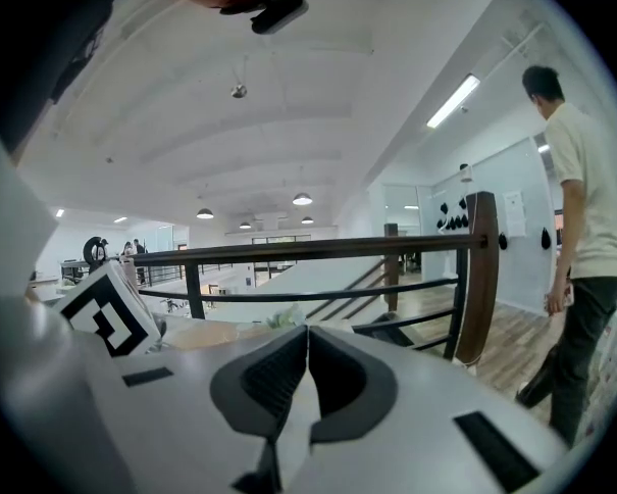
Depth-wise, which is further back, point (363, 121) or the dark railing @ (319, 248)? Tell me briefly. Point (363, 121) is the farther one.
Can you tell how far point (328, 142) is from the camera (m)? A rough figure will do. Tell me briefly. Looks like 3.4 meters.
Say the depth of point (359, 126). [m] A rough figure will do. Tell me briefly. Estimated at 2.2 meters.
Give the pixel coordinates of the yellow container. No yellow container in view, so I can't say.
